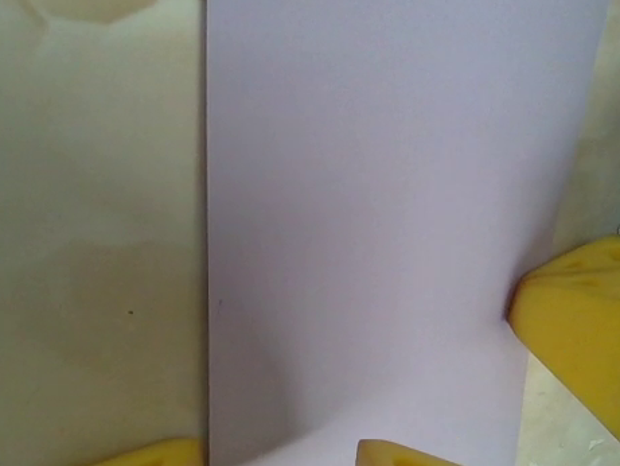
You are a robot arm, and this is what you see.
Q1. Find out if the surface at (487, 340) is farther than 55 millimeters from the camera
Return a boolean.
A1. True

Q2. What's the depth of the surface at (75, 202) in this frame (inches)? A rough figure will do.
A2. About 3 inches from the camera.

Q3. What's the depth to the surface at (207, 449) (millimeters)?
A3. 91 millimeters, roughly.

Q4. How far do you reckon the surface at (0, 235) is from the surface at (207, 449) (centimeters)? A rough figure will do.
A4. Roughly 5 centimeters in a straight line.

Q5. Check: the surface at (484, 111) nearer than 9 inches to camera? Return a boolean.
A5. True

